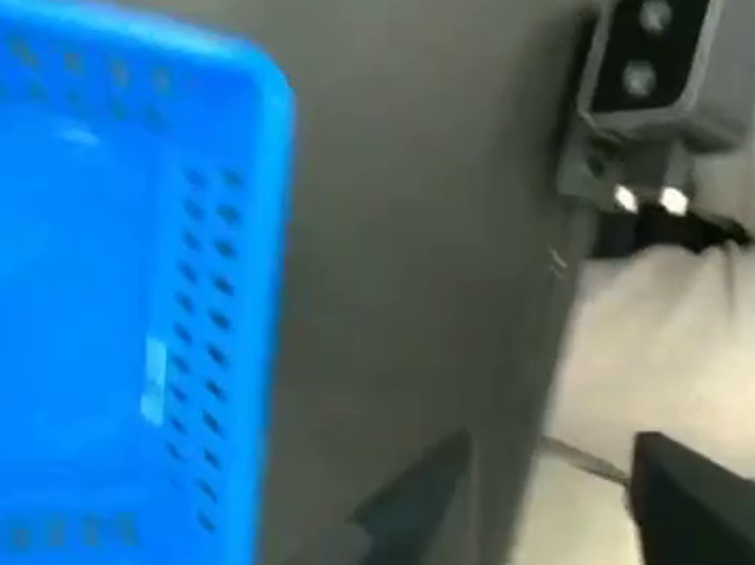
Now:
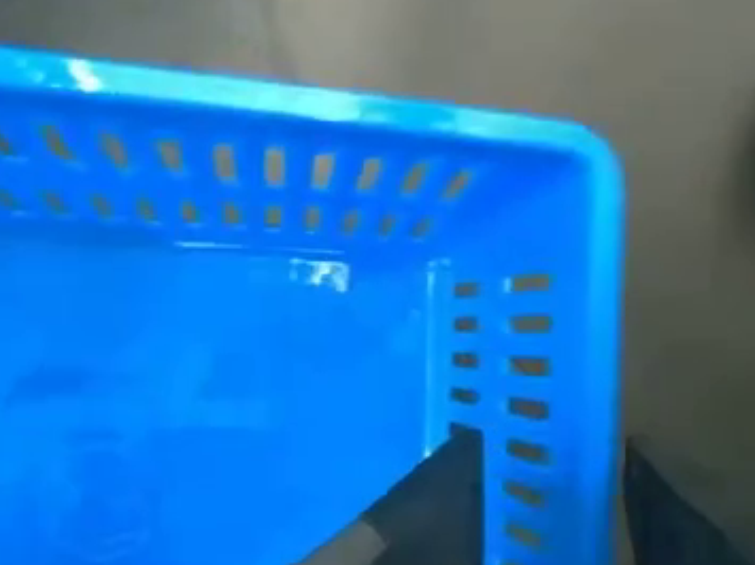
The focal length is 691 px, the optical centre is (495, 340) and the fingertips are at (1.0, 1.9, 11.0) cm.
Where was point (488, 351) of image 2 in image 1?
[199, 230]
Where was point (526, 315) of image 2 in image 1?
[224, 205]
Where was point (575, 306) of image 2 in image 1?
[254, 206]
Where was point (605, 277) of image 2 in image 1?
[277, 185]
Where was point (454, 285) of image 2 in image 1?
[182, 165]
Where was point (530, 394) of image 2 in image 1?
[224, 272]
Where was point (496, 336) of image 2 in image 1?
[205, 219]
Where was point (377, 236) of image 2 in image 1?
[111, 113]
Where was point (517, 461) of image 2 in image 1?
[214, 327]
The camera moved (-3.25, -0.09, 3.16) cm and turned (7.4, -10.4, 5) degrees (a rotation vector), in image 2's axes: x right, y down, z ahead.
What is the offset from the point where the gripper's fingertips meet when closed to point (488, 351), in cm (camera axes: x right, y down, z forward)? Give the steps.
In image 1: (199, 230)
Lens distortion: small
With the camera's turn undone = (199, 230) rotated by (-7.4, 10.4, -5) degrees = (336, 343)
Disparity in x = 336 - 488 = -152 px
Pixels from centre = 336 - 495 = -159 px
Depth = (focal length * move right - pixels from centre * move ahead) / disparity = (691 * (-3.25) - (-159) * 3.16) / (-152) = (-2245.75 - (-502.44)) / (-152) = -1743.31 / (-152) = 11.5 cm
Right of the camera = (x - centre x) * depth / focal length = (488 - 495) * 11.5 / 691 = -0.1 cm
Down from the camera = (y - centre y) * depth / focal length = (351 - 340) * 11.5 / 691 = 0.2 cm
Offset = (right, down, depth) - fingertips = (-0.1, 0.2, 11.5) - (1.0, 1.9, 11.0) = (-1.1, -1.7, 0.5) cm
Would the fingertips close on that exact spot? maybe
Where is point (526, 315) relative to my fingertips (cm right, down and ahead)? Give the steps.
In image 1: (224, 205)
Lens distortion: small
With the camera's turn undone = (224, 205) rotated by (-7.4, 10.4, -5) degrees = (357, 318)
Disparity in x = 357 - 526 = -169 px
Pixels from centre = 357 - 495 = -138 px
Depth = (focal length * move right - pixels from centre * move ahead) / disparity = (691 * (-3.25) - (-138) * 3.16) / (-169) = (-2245.75 - (-436.08)) / (-169) = -1809.67 / (-169) = 10.7 cm
Right of the camera = (x - centre x) * depth / focal length = (526 - 495) * 10.7 / 691 = 0.5 cm
Down from the camera = (y - centre y) * depth / focal length = (315 - 340) * 10.7 / 691 = -0.4 cm
Offset = (right, down, depth) - fingertips = (0.5, -0.4, 10.7) - (1.0, 1.9, 11.0) = (-0.5, -2.3, -0.3) cm
Would the fingertips close on that exact spot? no
